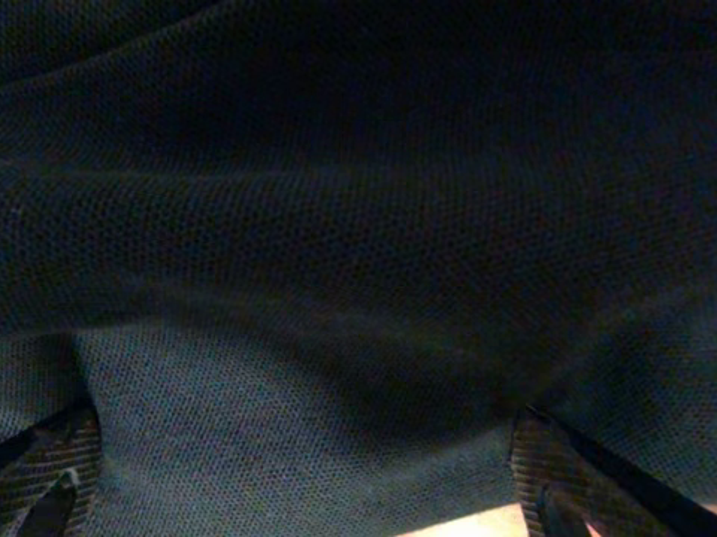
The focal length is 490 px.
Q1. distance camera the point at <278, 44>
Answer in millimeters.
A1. 69 mm

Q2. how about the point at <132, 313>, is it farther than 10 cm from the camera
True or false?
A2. false

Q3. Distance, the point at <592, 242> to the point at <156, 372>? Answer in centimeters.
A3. 7.5 cm

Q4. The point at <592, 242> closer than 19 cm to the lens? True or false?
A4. true

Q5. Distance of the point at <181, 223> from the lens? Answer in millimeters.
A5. 65 mm

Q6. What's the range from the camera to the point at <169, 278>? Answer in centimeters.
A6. 6.7 cm

